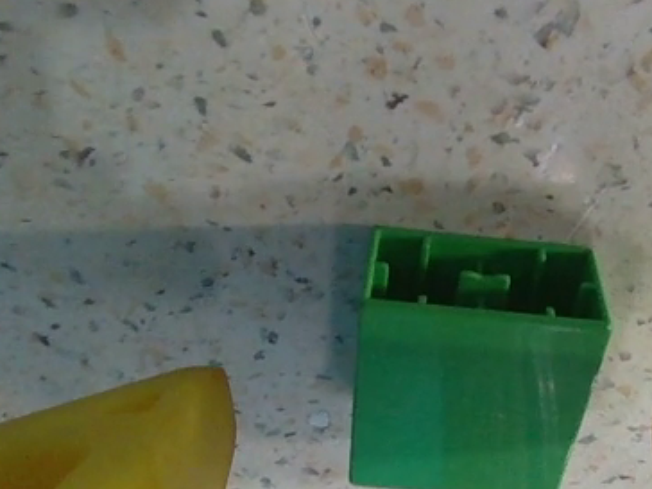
Operator: How far sideways must you move the gripper to be aligned with the single green lego @ 477,368? Tell me briefly.
Robot: Something like 0.5 centimeters right.
Operator: In the end effector frame, what up/down move lines me up with the single green lego @ 477,368? Answer in a sentence.
Robot: Go 0.7 centimeters up.
